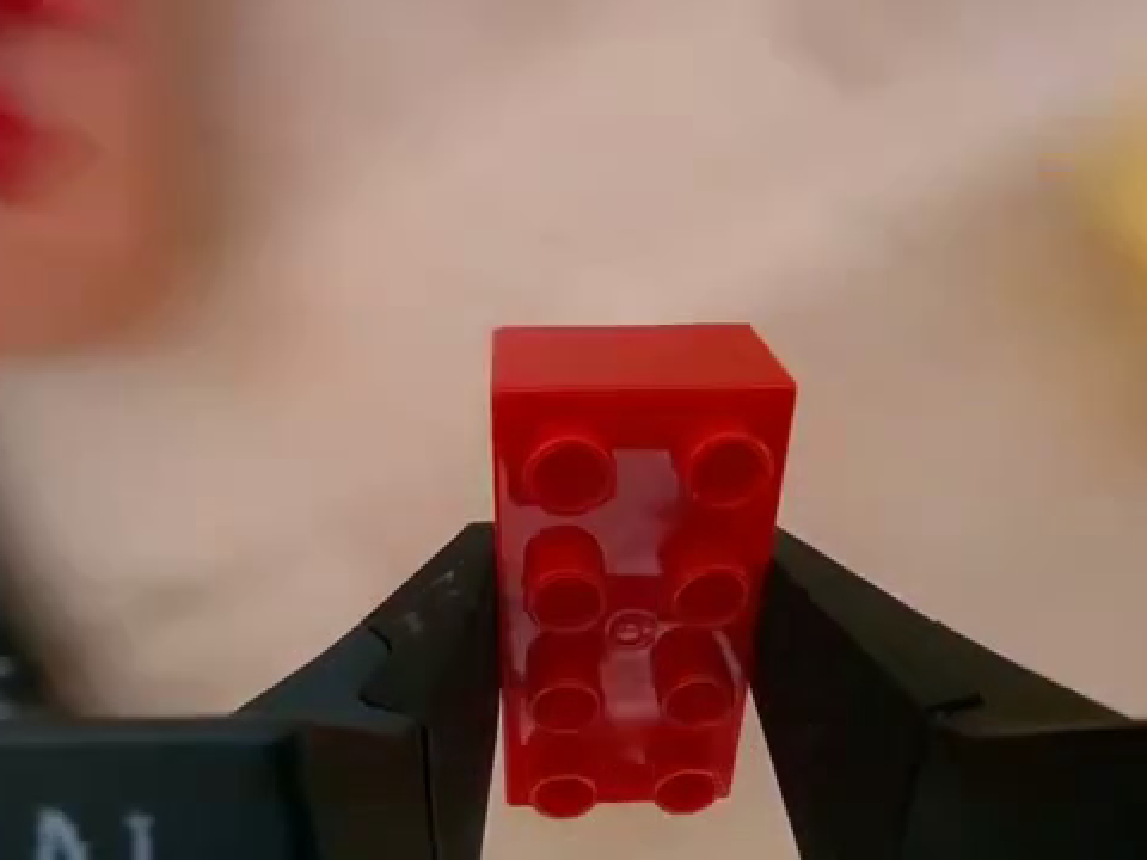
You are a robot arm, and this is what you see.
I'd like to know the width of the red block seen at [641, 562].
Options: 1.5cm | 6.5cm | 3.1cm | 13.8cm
3.1cm
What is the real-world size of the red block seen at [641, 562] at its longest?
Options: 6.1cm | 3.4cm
6.1cm
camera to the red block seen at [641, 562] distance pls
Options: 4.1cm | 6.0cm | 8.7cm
8.7cm
